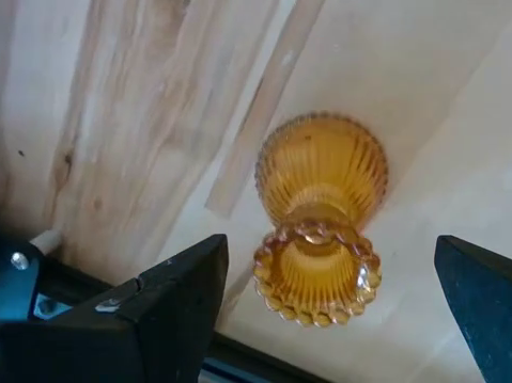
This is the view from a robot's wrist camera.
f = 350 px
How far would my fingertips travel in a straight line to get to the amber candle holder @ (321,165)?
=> Roughly 53 mm.
